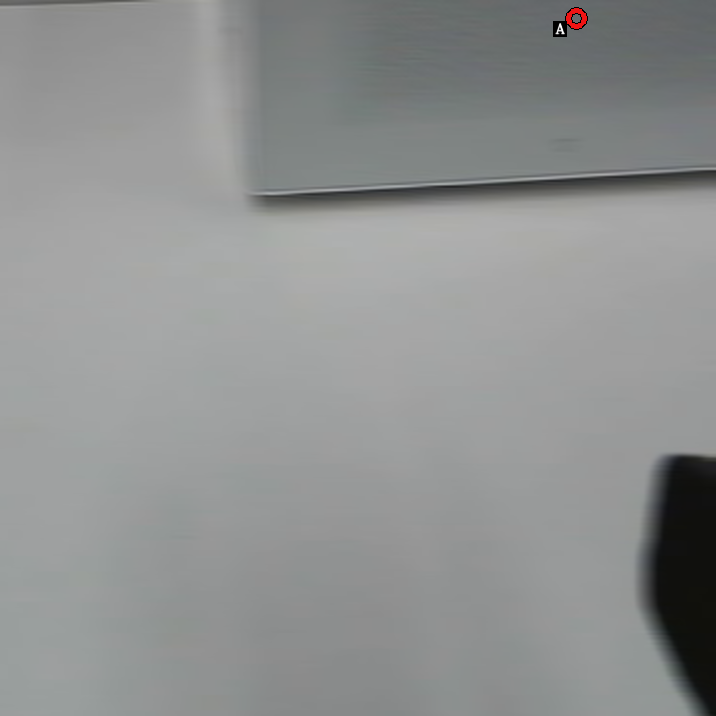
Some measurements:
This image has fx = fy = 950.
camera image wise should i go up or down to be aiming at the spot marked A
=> up
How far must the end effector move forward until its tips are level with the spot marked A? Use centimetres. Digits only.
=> 30.7
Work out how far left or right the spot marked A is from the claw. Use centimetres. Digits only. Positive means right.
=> 12.6
